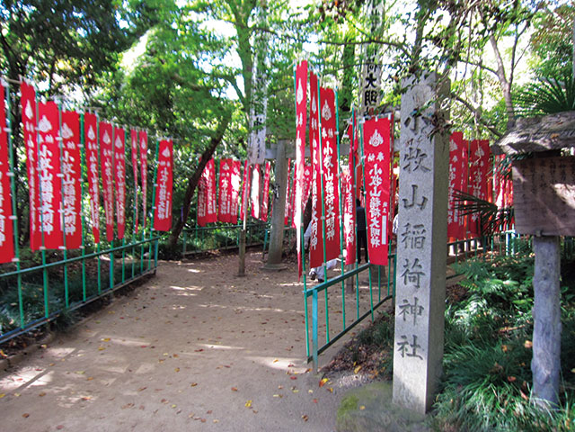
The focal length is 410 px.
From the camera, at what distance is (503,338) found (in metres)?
4.24

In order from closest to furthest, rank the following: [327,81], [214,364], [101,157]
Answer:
[214,364] → [101,157] → [327,81]

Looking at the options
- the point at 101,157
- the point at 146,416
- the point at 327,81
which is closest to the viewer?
the point at 146,416

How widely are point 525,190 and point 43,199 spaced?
573 cm

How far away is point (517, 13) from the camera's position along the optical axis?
2680 mm

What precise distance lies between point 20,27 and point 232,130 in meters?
6.70

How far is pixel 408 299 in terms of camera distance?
3447 mm

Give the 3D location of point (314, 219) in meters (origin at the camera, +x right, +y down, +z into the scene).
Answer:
(0.32, 0.04, 4.88)

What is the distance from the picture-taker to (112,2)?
8.10 m

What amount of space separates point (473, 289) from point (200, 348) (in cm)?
377

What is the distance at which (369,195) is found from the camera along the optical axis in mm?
5777

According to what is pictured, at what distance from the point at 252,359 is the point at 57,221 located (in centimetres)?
334

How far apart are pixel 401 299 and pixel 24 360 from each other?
4.69 m

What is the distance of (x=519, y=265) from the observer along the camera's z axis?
5758 mm

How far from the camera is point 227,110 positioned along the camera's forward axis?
358 inches

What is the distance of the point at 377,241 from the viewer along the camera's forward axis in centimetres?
567

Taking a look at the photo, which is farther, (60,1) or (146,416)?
(60,1)

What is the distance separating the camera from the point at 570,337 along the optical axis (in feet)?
12.0

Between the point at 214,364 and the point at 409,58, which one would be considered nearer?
the point at 409,58

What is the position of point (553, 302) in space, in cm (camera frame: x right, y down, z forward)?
(191, 62, 292)

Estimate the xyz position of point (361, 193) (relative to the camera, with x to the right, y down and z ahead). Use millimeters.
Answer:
(1733, -515, 9500)

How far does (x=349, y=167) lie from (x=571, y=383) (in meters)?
4.36

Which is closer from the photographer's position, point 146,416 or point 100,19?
point 146,416
